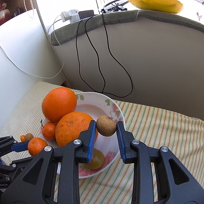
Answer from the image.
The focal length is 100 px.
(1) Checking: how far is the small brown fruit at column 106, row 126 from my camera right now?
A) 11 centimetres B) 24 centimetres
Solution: A
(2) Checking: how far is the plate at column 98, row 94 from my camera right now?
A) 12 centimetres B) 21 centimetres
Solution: B
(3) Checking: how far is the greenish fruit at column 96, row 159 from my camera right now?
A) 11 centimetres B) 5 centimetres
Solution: A
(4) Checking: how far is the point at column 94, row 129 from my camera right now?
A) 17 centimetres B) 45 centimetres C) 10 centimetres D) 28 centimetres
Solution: C
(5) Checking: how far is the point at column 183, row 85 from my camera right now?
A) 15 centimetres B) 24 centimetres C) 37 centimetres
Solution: B
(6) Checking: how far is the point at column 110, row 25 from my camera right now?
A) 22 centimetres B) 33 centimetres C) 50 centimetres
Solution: A
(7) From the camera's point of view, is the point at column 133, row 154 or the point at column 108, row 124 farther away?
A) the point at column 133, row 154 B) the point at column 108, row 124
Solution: B
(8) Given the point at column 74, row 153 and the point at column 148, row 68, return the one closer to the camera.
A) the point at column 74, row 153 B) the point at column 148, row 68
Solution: A
